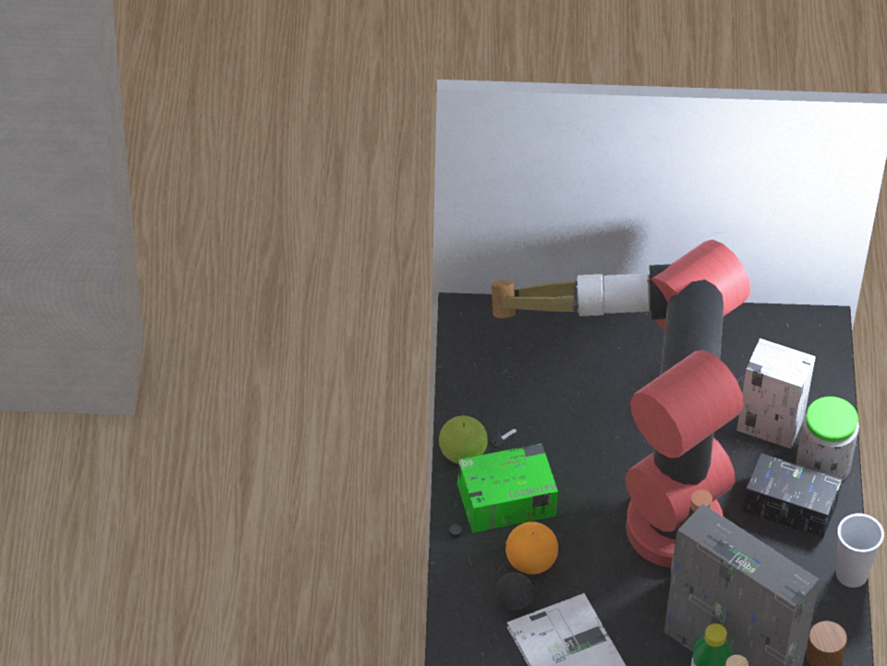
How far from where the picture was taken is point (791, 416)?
4806 millimetres

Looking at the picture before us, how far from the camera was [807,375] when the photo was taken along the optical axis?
475.6cm

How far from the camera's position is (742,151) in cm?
475.8

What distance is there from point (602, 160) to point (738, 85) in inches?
64.50

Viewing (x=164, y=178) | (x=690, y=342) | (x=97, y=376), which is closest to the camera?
(x=690, y=342)

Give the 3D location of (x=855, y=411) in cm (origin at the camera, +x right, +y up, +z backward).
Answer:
(61.6, -11.7, -475.5)

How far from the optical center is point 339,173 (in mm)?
6204

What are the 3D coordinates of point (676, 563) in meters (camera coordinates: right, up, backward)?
(0.331, -0.327, -4.510)

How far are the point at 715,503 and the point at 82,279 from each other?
1332mm

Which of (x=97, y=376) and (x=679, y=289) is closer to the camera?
(x=679, y=289)

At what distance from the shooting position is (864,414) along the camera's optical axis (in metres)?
5.865

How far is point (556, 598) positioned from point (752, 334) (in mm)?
593

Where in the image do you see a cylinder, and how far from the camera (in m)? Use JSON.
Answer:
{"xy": [826, 645], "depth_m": 4.589}

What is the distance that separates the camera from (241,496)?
5728 mm

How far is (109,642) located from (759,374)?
4.570ft

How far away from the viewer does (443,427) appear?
4.817 meters

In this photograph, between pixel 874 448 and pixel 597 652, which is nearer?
pixel 597 652

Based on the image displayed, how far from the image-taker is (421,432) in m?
5.823
